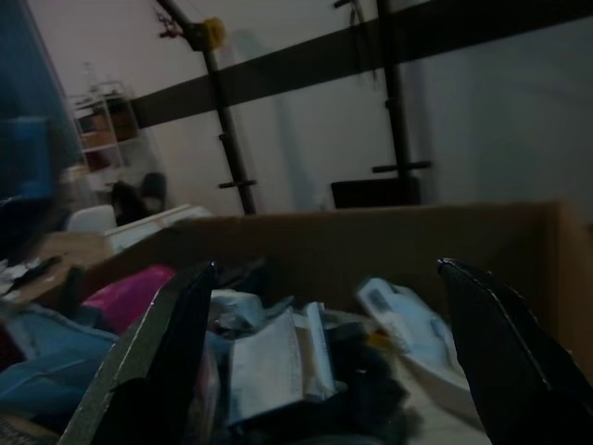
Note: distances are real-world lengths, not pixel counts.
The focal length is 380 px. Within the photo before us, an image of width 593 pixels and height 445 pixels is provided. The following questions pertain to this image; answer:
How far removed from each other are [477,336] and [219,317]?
214 mm

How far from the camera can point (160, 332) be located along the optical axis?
7.2 centimetres

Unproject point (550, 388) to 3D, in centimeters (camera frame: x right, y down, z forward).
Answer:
(4.3, 2.9, 6.2)

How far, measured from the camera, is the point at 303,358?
224 millimetres

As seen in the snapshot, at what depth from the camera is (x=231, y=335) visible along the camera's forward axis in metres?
0.261

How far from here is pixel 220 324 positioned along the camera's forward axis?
0.879 ft

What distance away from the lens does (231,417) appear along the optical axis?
20.1 cm

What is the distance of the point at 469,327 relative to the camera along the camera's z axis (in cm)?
9.0

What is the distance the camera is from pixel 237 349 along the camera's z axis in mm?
243

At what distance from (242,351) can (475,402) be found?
179mm

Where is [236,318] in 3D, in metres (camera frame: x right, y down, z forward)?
(-0.044, 0.073, 0.269)

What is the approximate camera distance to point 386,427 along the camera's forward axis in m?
0.206

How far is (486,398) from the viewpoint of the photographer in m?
0.080

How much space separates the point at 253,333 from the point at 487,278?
0.642 feet

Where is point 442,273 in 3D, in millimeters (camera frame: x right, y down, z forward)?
(43, 16, 109)
